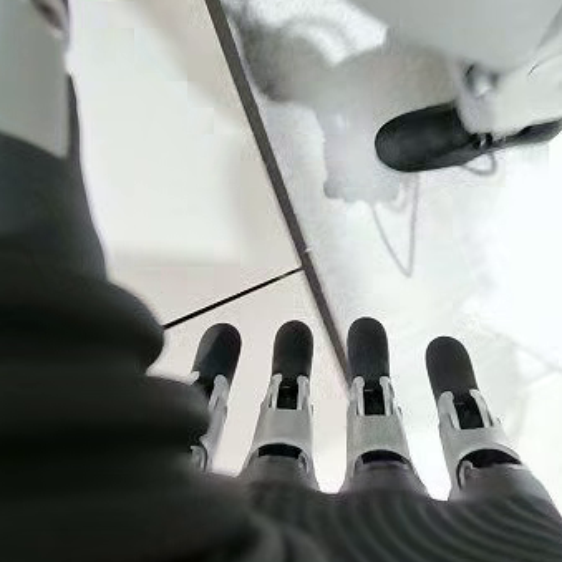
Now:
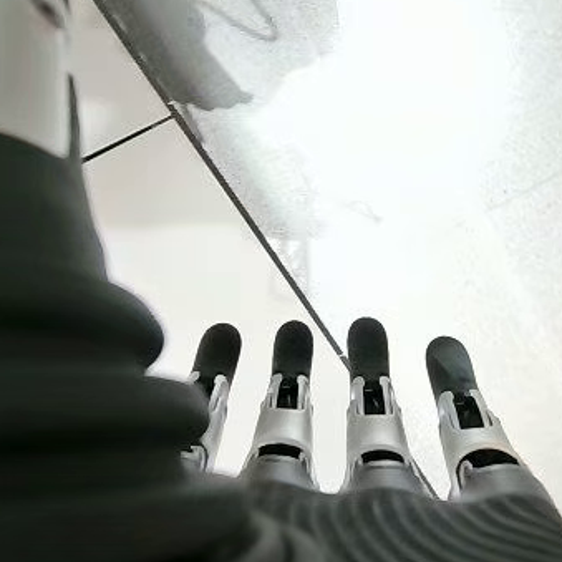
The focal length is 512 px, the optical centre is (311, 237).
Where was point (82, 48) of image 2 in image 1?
[234, 202]
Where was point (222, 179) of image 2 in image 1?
[337, 337]
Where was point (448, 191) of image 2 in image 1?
out of view
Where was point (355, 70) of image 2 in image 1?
[501, 260]
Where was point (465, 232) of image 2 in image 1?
out of view
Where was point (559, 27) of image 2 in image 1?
out of view
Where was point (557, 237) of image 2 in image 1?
out of view
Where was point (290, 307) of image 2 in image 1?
hidden
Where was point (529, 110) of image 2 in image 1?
out of view
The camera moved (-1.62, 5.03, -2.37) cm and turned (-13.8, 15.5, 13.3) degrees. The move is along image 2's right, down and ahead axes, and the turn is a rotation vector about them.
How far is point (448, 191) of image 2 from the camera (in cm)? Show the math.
Same point in image 1: out of view, so can't triangulate
Depth: about 63.3 cm
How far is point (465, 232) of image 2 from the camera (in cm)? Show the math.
Same point in image 1: out of view, so can't triangulate
Depth: about 64.9 cm
